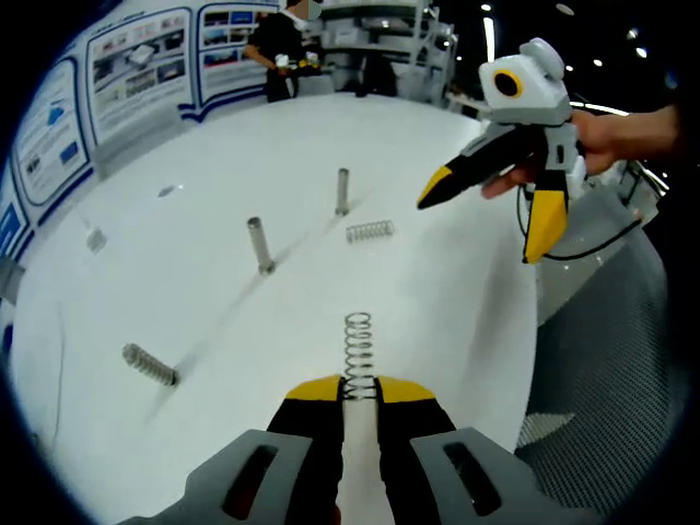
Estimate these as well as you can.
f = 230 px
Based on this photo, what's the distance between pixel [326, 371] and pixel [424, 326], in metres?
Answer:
0.089 metres or so.
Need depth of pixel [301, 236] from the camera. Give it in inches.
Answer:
It's roughly 9.8 inches from the lens.
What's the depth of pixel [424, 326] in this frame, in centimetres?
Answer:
Approximately 18.5 centimetres.
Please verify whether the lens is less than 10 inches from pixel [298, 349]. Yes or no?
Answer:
yes
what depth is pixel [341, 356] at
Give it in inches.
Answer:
It's about 6.4 inches away.
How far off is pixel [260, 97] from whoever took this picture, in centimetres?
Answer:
Looks like 186.4 centimetres.
